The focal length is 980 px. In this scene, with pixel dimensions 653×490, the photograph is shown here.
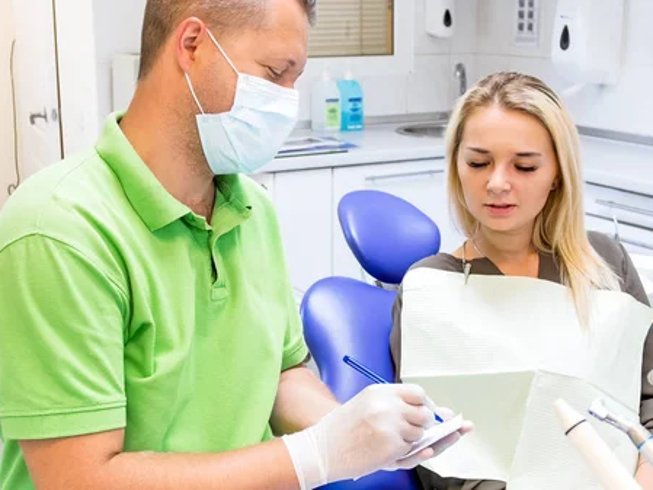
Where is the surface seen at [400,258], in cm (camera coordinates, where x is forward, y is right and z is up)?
(185, 14, -2)

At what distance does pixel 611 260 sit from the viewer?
5.77 ft

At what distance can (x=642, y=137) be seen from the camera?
138 inches

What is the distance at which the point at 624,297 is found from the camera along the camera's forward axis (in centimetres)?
167

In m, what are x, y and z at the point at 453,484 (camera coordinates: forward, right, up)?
(1.57, 0.20, -0.39)

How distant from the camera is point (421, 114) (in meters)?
4.15

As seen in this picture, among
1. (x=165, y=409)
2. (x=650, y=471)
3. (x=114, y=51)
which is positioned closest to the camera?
(x=165, y=409)

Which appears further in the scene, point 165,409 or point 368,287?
point 368,287

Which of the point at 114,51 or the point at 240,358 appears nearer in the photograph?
the point at 240,358

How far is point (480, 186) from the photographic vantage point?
67.3 inches

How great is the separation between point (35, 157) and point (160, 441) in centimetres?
311

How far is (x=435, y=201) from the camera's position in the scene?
3537 mm

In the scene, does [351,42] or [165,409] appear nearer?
[165,409]

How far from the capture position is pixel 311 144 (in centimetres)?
342

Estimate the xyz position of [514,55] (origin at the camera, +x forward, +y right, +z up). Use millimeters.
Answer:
(4043, 780, 786)

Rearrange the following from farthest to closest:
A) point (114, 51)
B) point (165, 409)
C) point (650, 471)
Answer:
point (114, 51) → point (650, 471) → point (165, 409)

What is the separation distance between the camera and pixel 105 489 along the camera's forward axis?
3.53 ft

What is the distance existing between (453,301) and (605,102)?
2.19 meters

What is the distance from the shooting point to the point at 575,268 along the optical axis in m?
1.69

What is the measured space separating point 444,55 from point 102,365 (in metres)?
3.28

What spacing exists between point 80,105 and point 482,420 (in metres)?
2.18

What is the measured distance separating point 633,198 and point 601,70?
73 centimetres

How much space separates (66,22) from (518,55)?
1805mm
